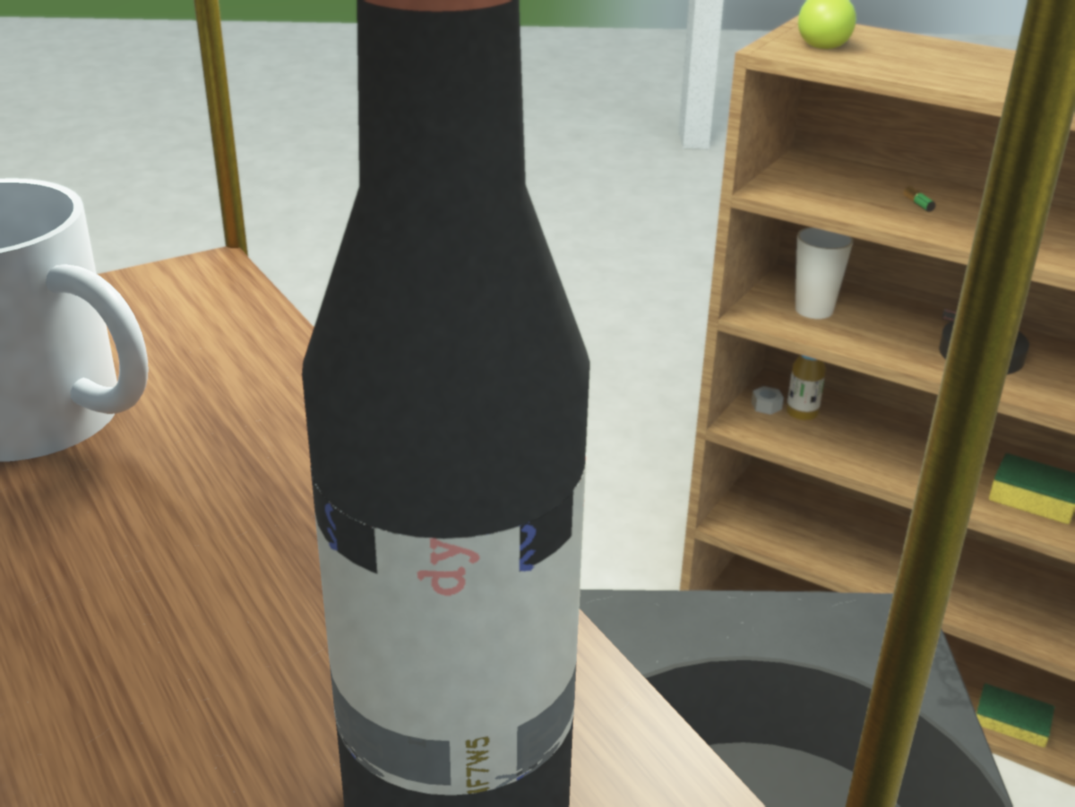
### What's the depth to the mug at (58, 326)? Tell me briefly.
Close to 44.7 cm.

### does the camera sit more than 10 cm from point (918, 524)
Yes.

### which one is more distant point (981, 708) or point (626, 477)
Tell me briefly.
Point (626, 477) is deeper.

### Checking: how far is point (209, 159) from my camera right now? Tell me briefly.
Maybe 352.7 cm.

